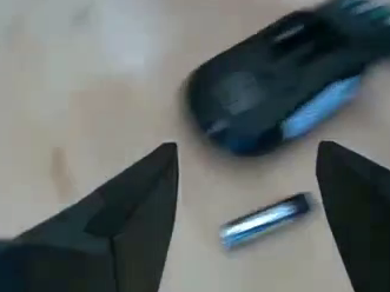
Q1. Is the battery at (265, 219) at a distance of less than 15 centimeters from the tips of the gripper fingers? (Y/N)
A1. Y

